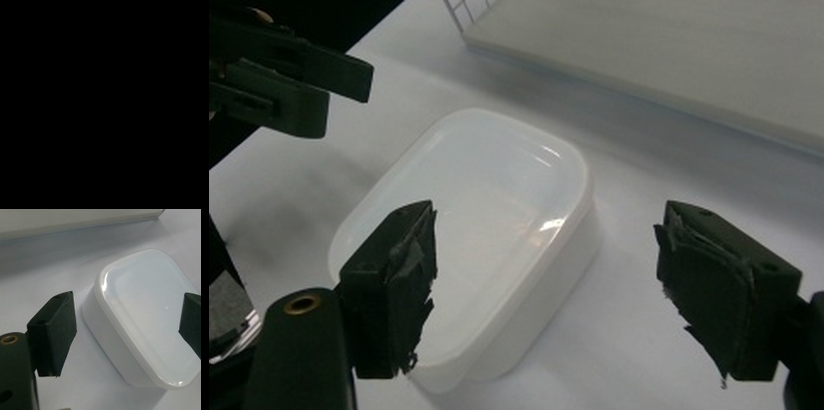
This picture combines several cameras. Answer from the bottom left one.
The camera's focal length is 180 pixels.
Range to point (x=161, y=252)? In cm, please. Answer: That's 19.7cm.
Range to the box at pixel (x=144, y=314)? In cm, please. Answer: That's 15.3cm.
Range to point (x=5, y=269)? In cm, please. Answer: That's 19.1cm.
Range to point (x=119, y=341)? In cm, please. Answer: That's 16.9cm.
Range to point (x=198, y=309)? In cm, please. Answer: That's 8.8cm.
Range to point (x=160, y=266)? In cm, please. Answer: That's 18.7cm.
